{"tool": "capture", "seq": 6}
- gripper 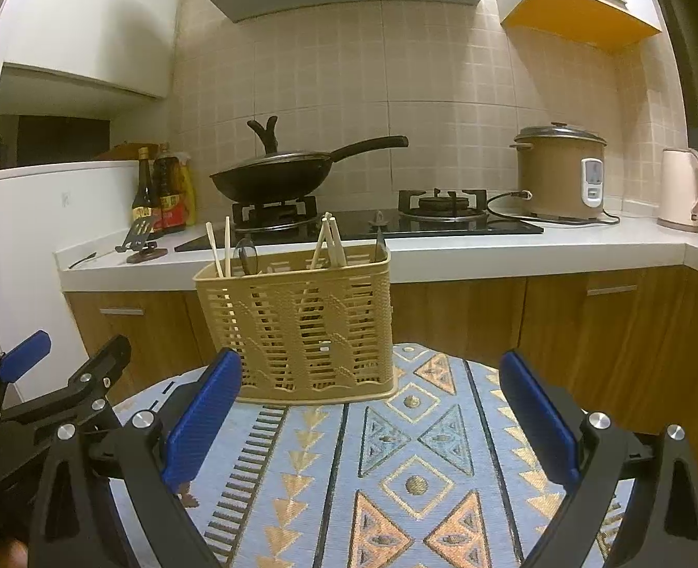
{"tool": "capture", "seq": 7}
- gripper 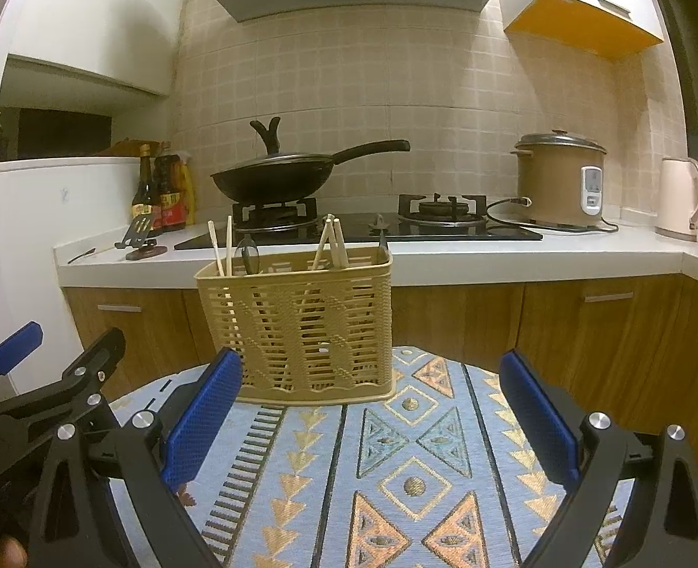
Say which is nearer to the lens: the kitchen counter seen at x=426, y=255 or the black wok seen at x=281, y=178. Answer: kitchen counter
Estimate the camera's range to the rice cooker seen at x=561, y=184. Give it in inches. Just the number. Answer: 24.8
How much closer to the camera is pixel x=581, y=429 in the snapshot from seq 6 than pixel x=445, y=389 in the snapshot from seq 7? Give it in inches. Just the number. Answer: 10.0
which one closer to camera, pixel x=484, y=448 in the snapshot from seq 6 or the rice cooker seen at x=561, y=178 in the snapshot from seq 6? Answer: pixel x=484, y=448 in the snapshot from seq 6
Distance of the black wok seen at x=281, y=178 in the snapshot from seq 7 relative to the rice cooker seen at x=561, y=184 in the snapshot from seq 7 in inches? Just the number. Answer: 26.1
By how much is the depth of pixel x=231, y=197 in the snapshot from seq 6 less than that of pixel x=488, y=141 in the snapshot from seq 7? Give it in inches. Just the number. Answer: 8.1
